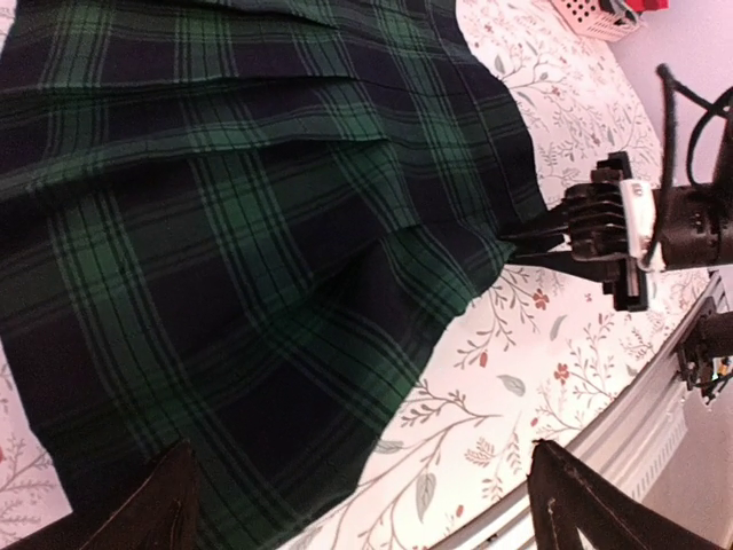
[request] If you measured from the camera, would point (473,487) or point (78,181) be closer?
[a] point (473,487)
[b] point (78,181)
[reply] [b]
[request] What distance is point (678,127) from the camera at?
[a] 20 inches
[b] 9 inches
[c] 97 inches
[d] 44 inches
[reply] [a]
[request] Guess how far point (338,424) is from the lens.
[a] 25 inches
[b] 6 inches
[c] 12 inches
[reply] [b]
[request] depth from camera for point (583,400)
[a] 1 inch
[b] 11 inches
[c] 5 inches
[d] 3 inches
[reply] [b]
[request] What distance is point (526,521) from the camera at?
[a] 18 inches
[b] 9 inches
[reply] [b]
